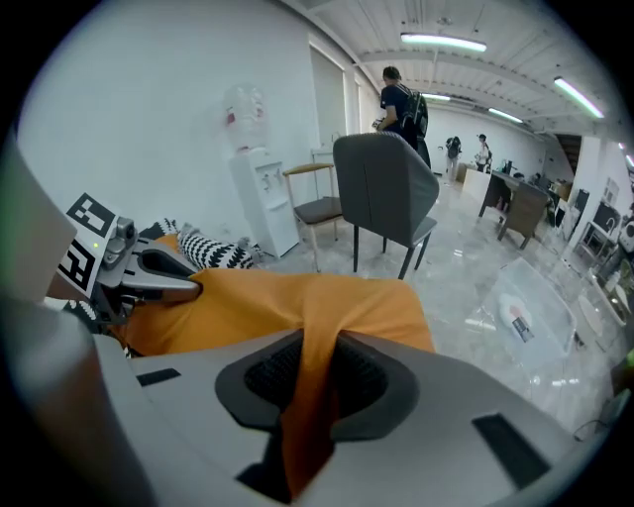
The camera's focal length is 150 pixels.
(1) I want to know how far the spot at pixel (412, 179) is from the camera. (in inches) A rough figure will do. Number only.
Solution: 15
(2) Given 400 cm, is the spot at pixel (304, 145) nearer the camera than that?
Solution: yes
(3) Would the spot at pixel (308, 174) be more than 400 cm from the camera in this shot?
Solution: no
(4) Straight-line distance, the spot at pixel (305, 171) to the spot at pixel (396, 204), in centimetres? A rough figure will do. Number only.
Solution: 81
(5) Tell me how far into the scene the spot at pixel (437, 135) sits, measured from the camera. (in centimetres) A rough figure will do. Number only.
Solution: 348
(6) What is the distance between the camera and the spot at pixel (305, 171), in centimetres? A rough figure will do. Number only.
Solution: 103
